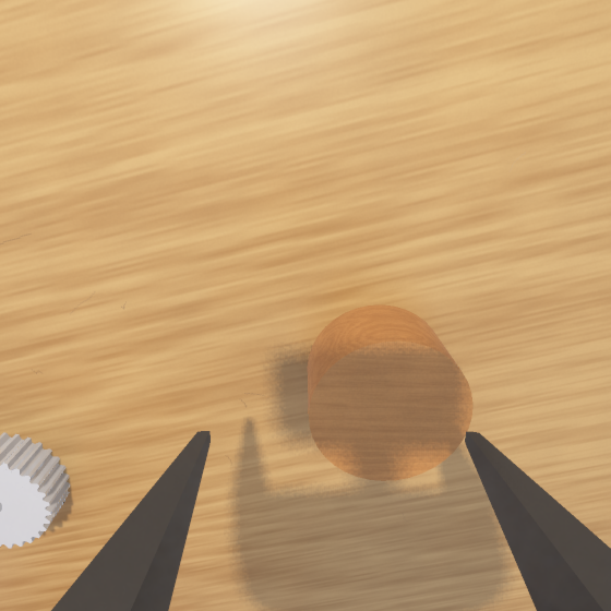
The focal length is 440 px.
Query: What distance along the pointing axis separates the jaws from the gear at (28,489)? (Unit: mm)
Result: 43
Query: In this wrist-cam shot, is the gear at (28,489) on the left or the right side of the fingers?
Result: left
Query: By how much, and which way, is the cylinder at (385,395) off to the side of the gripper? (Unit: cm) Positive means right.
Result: 1.8
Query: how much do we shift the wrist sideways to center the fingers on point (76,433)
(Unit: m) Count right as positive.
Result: -0.109
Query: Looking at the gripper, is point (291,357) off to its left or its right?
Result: left
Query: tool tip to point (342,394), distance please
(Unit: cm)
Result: 2.6
